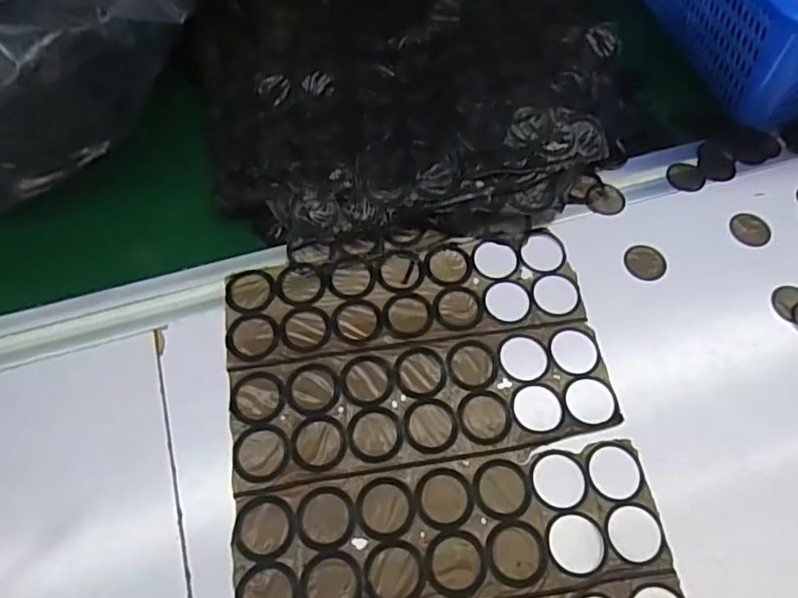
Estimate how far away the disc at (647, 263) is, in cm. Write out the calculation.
Edge pixels: (623, 263), (666, 263)
True size ≈ 3.0 cm
Apparent size = 666 − 623 = 43 px
Focal length ≈ 570 px
Depth = focal length × true size / apparent size = 570 × 3.0 / 43 = 39.8 cm
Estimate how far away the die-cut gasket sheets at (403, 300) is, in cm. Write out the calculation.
Edge pixels: (226, 321), (575, 273)
True size ≈ 23.2 cm
Apparent size = √((575 − 226)² + (321 − 273)²) = 352 px
Depth = focal length × true size / apparent size = 570 × 23.2 / 352 = 37.6 cm
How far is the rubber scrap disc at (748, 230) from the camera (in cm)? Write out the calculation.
Edge pixels: (730, 230), (770, 230)
True size ≈ 2.9 cm
Apparent size = 770 − 730 = 40 px
Depth = focal length × true size / apparent size = 570 × 2.9 / 40 = 41.3 cm
